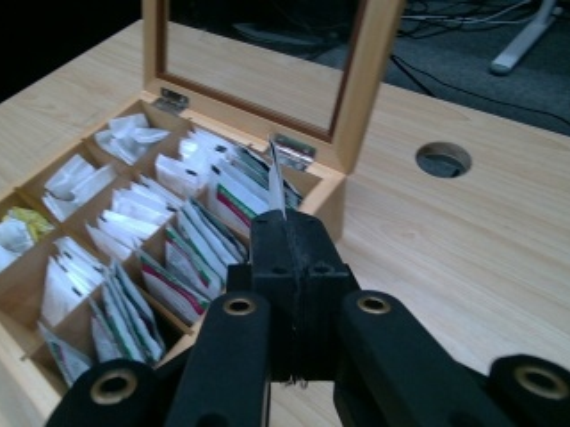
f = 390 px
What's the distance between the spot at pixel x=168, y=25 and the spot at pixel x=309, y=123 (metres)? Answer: 0.166 metres.
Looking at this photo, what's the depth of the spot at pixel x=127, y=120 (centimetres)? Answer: 34.8 centimetres.
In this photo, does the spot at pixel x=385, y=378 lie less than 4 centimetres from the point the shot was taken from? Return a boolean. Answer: False
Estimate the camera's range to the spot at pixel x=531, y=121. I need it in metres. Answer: 1.404 metres.
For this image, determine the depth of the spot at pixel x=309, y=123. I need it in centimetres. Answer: 29.2 centimetres.
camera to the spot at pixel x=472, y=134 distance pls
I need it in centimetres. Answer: 40.1 centimetres.
